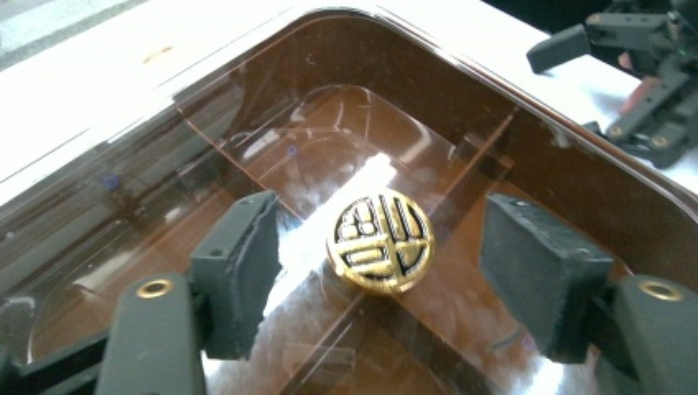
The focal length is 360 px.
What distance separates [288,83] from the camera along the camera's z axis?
22.9 centimetres

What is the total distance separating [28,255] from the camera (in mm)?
158

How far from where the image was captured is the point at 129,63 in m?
0.276

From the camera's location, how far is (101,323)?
17.4 centimetres

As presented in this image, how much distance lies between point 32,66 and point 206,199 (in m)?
0.196

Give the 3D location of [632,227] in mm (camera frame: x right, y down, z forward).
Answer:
(144, 15, 179)

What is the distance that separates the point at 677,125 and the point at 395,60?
158 millimetres

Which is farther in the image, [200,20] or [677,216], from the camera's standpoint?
[200,20]

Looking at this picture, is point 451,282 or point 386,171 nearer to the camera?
point 451,282

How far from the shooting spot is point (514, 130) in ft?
0.640

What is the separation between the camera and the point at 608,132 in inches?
8.03

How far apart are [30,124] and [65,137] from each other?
31 mm

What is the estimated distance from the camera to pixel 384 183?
0.223 metres

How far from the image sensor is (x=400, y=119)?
0.802ft

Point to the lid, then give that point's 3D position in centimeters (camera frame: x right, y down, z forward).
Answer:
(247, 106), at (-6.0, -5.5, 21.3)

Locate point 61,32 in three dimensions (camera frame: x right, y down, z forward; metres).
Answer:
(-0.238, -0.137, 0.294)

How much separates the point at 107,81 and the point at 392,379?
0.283 meters

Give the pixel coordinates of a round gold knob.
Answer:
(379,241)

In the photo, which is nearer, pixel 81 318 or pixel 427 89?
pixel 81 318
